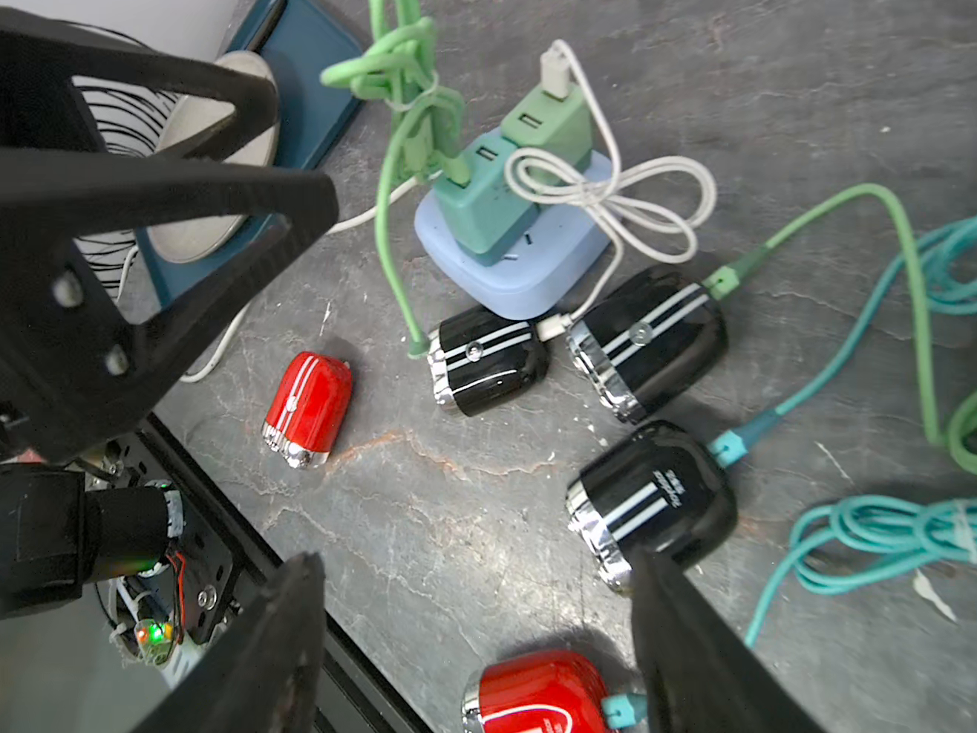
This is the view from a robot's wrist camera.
Prompt: To push the black shaver at 650,505 off the nearer of the photo's left and right edges, which side of it do I poke, right or left?
Response: left

Prompt: If this photo were rotated 360 degrees, which side would the black shaver at 650,505 be on, left or right?
Response: right

Prompt: If someone wants to set a spoon beside the teal plug at 624,705 on the side opposite the gripper, which side, right or left, in the camera's view should they use?
Response: right

Prompt: If you rotated this photo by 180 degrees, would the black shaver at 650,505 be the higher of the two, compared with the red shaver at 539,698?
Response: no

